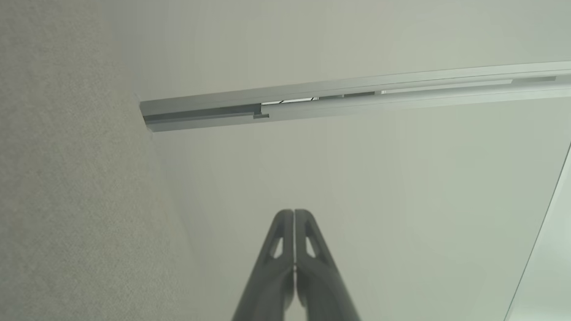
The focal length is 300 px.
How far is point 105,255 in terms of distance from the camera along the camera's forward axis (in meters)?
0.237

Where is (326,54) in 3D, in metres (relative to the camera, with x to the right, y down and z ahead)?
(0.078, -0.201, 0.588)

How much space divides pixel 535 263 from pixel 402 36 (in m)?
0.770

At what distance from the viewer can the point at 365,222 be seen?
76.3cm

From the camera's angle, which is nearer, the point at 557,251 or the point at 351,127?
the point at 351,127

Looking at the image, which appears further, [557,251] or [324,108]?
[557,251]

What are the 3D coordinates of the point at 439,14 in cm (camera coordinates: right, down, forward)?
(27.6, -26.1, 54.0)

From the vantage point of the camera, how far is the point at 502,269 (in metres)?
0.834

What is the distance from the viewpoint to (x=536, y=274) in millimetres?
833

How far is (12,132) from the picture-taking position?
0.172 metres

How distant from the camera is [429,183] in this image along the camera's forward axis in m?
0.704

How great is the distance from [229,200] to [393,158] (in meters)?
0.402

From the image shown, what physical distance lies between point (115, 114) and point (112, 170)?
0.184 feet

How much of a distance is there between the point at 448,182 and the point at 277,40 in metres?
0.500

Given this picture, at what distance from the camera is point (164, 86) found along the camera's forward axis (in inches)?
24.53

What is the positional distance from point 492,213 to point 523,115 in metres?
0.258

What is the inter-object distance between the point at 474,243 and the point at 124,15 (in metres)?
0.963

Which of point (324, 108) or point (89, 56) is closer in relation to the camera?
point (89, 56)

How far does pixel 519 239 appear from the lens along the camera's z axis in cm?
78.7

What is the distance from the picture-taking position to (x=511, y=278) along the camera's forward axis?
0.854 m

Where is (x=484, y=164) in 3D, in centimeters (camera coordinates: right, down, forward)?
(45.8, 1.0, 67.7)

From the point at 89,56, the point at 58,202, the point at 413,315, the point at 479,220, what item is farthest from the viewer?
the point at 413,315

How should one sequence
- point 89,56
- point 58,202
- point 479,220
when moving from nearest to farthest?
1. point 58,202
2. point 89,56
3. point 479,220
